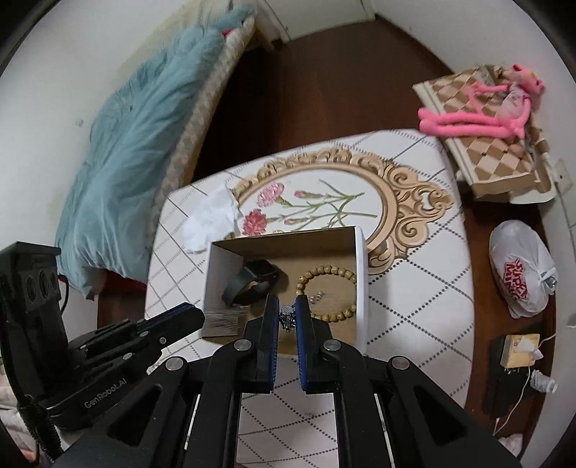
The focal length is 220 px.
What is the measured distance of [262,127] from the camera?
1.076m

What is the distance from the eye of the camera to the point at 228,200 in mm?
353

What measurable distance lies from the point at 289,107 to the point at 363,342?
1205 millimetres

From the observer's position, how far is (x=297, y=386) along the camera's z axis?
0.755ft

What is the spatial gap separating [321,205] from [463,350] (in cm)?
25.4

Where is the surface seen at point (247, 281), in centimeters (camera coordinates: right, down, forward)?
(-4.3, 4.1, 24.3)

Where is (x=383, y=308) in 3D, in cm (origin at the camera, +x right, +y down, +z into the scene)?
(10.6, 6.9, 21.8)

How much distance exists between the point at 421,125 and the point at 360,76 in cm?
75.8

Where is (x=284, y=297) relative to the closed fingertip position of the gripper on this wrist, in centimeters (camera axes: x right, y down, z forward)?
(-0.3, 2.9, 14.1)

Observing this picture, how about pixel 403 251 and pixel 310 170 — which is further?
pixel 310 170

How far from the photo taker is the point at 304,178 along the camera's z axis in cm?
31.3

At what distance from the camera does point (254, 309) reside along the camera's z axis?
0.284m

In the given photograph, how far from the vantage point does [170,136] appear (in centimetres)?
51.5

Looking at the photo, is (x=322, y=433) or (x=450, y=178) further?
(x=450, y=178)

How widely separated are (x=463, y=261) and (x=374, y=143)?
0.658 ft

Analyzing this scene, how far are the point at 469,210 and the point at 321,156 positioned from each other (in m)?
0.590

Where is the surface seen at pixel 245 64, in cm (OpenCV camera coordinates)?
(-37.5, -166.7, 153.2)

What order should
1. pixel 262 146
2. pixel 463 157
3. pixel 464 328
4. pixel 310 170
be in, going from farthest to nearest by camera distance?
pixel 262 146
pixel 463 157
pixel 310 170
pixel 464 328

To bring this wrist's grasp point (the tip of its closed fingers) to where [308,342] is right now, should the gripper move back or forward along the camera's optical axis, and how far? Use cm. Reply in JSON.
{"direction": "back", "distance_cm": 4.8}

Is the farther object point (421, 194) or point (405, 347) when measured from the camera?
point (421, 194)

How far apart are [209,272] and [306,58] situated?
1.686 meters

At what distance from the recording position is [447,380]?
6.20 inches

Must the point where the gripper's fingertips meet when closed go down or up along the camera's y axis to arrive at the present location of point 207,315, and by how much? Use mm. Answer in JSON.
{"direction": "down", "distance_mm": 46}

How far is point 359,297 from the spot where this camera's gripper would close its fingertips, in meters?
0.070

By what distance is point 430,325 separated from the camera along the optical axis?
7.43 inches

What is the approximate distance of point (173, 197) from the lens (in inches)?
18.20

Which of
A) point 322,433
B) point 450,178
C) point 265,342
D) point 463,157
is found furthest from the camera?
point 463,157
